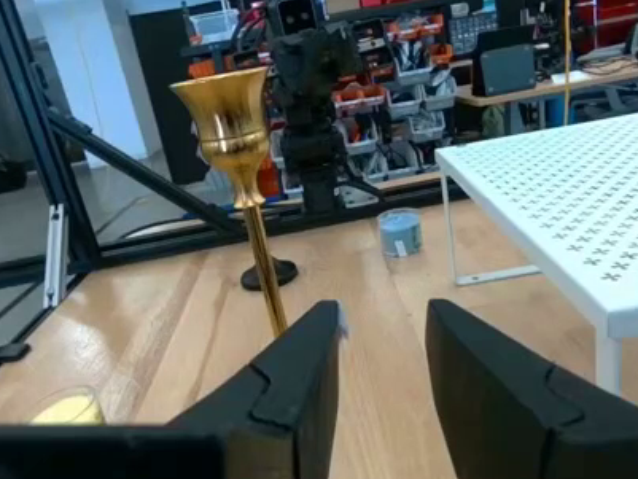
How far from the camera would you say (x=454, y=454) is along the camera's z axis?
0.089 metres

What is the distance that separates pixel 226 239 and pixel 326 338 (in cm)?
69.4

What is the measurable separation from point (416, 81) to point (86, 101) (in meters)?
3.614

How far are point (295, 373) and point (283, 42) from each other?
517mm

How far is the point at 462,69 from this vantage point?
2.492 metres

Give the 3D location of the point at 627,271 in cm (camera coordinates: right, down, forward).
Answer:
(12.5, 1.3, 20.4)

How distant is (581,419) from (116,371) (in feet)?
1.619

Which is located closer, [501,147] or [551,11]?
[501,147]

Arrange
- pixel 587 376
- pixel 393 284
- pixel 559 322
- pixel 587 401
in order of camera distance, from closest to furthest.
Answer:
pixel 587 401 < pixel 587 376 < pixel 559 322 < pixel 393 284

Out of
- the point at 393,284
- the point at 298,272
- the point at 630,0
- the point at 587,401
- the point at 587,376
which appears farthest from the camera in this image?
the point at 630,0

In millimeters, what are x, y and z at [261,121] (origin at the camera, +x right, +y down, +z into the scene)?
(-18, -37, 163)

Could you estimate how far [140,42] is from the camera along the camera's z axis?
4488mm

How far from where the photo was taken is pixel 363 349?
0.438m

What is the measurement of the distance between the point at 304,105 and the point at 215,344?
0.325 metres

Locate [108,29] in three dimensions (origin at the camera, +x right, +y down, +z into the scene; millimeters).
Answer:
(-1875, -1879, 4598)

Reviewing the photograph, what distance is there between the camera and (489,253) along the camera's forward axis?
1.856ft

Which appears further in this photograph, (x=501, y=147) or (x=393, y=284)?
(x=393, y=284)

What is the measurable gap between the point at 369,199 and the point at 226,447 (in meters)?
0.747

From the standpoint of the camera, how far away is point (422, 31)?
2247 mm

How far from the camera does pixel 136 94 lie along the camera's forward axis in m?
4.760

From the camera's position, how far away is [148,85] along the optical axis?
4.561 meters

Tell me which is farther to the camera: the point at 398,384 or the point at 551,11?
the point at 551,11

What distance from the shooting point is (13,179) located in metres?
0.881
